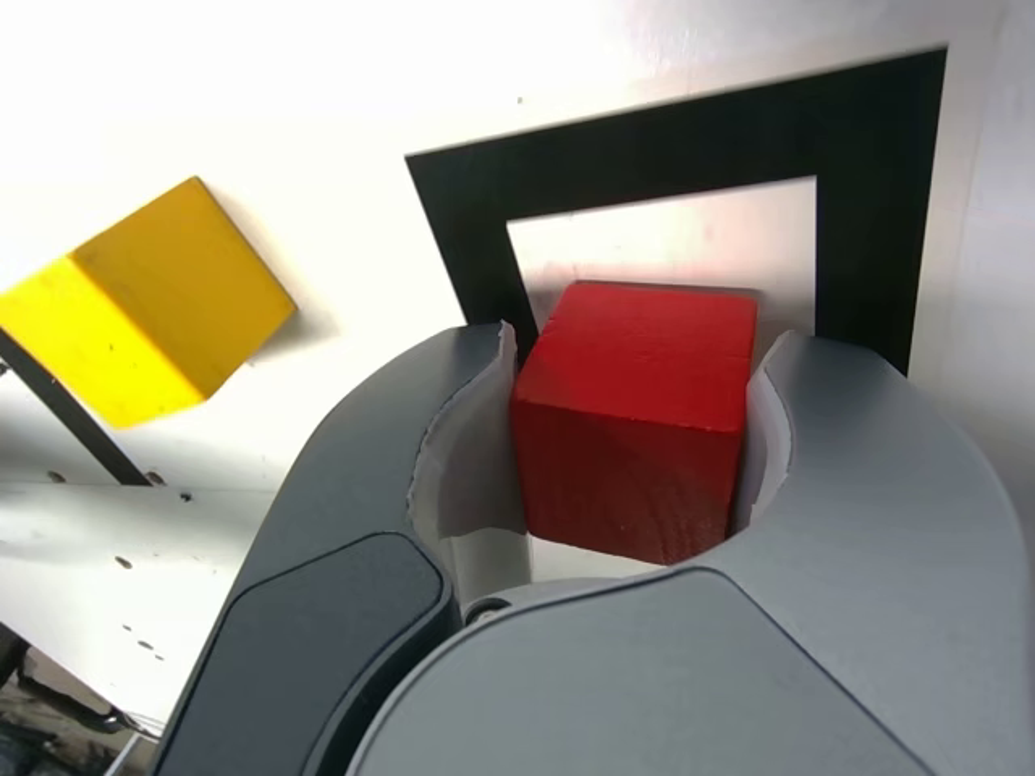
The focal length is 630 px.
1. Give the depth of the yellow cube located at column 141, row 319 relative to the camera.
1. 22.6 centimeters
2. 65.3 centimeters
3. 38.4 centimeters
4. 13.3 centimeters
4.
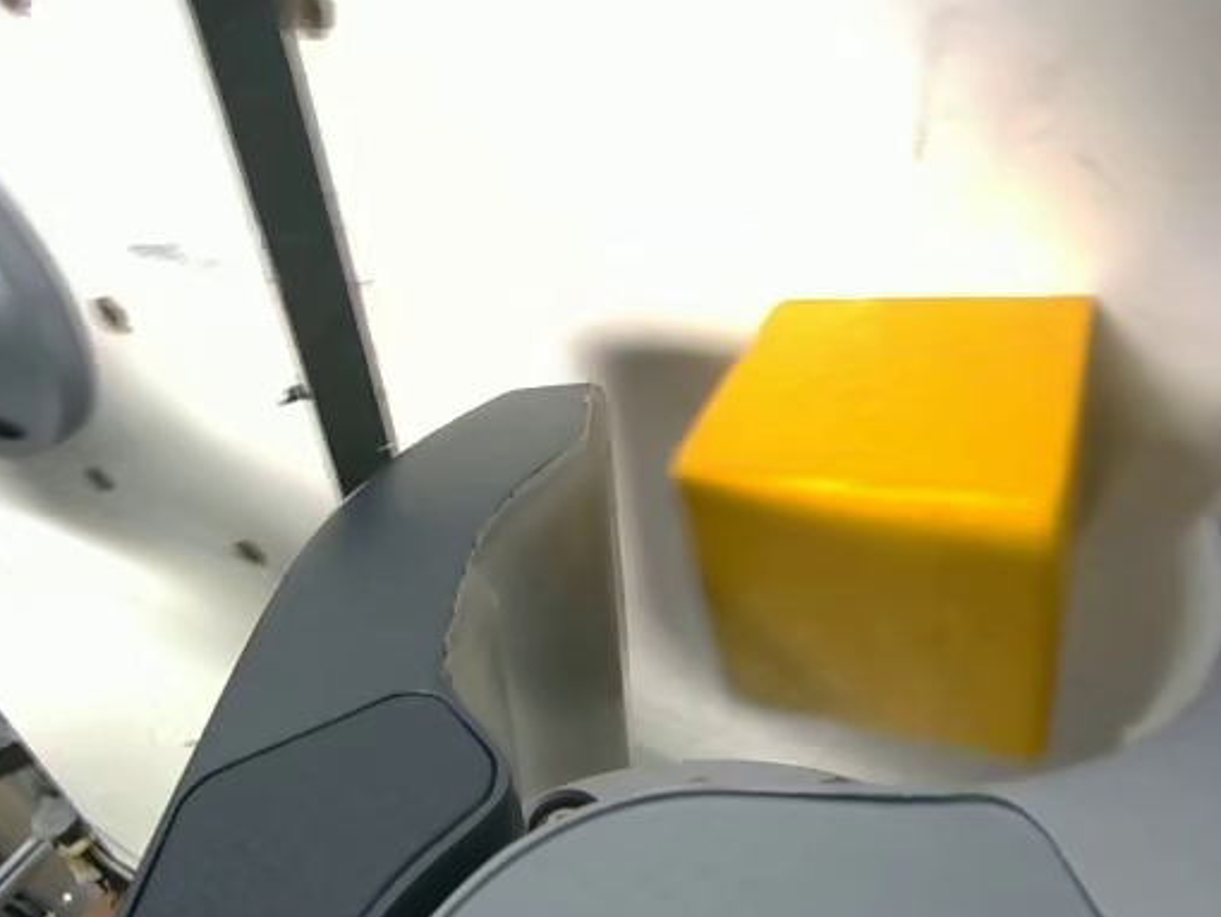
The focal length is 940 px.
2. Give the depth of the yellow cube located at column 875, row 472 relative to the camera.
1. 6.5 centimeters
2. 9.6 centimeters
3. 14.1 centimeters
2.
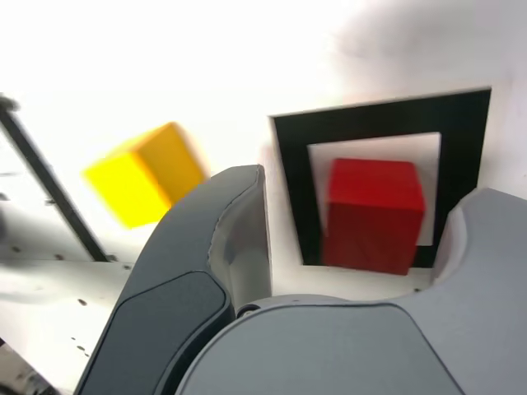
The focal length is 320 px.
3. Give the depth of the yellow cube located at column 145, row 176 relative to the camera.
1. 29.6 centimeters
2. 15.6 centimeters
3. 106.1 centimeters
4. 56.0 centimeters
2.
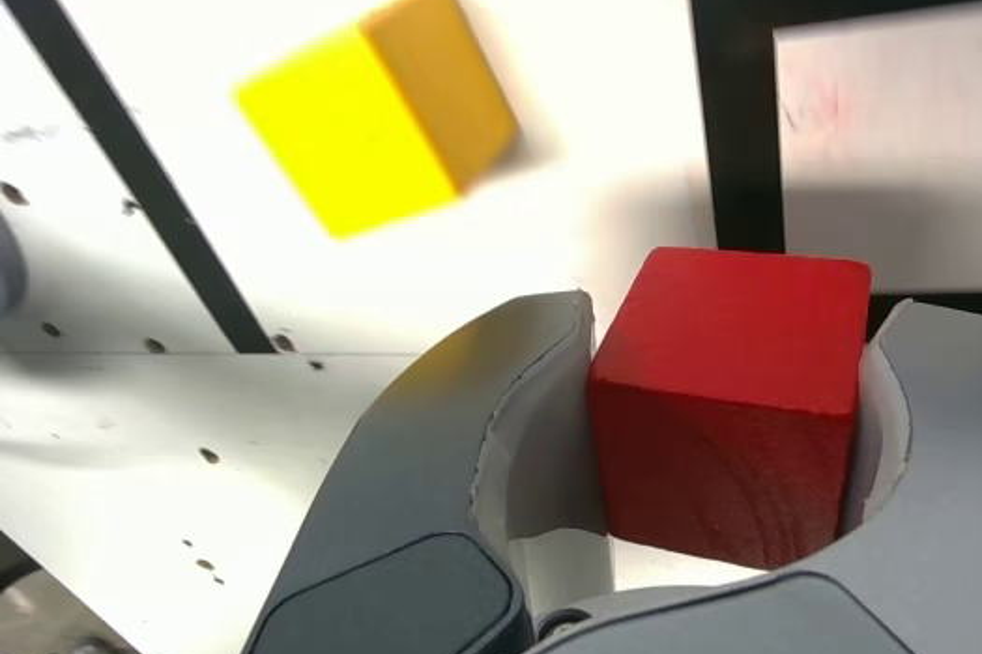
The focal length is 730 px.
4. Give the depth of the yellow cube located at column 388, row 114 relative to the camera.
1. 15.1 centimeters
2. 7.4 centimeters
1.
